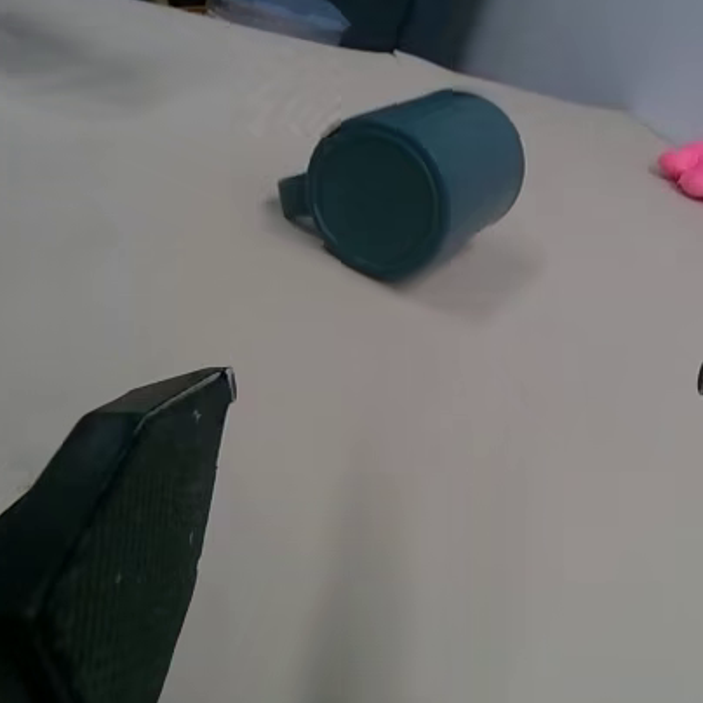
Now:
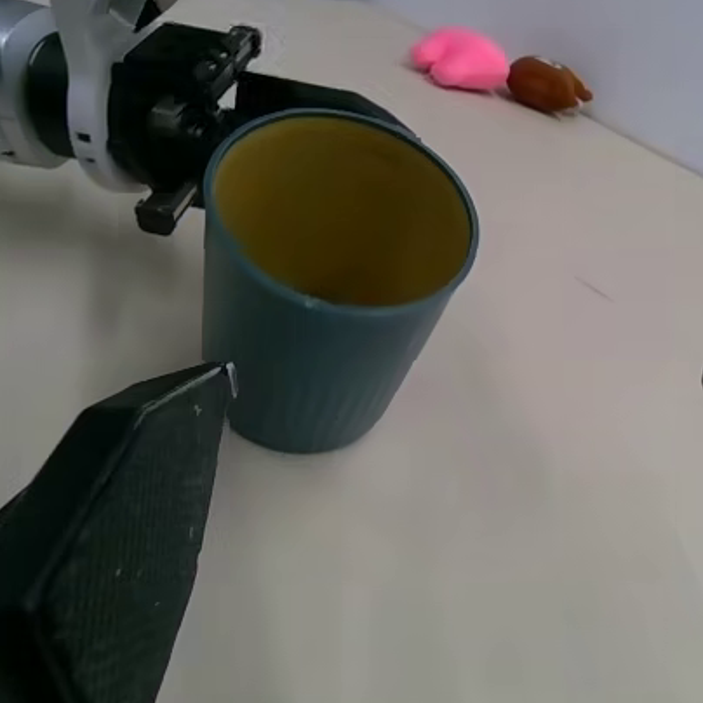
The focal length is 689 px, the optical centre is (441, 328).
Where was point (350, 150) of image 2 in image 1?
moved
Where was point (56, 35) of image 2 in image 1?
moved
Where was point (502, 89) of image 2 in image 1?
out of view
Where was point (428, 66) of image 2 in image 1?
[677, 175]
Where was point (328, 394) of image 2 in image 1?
moved
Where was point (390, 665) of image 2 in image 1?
out of view
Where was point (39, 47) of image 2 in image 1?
moved
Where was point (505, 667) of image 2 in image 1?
out of view
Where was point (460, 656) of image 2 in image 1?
out of view
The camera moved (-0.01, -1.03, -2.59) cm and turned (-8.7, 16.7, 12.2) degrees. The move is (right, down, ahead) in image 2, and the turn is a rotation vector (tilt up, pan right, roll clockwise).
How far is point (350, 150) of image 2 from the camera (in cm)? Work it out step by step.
Same point in image 1: it moved, so can't triangulate
Depth ~ 22.9 cm
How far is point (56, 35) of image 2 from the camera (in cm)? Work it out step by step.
Same point in image 1: it moved, so can't triangulate
Depth ~ 25.2 cm
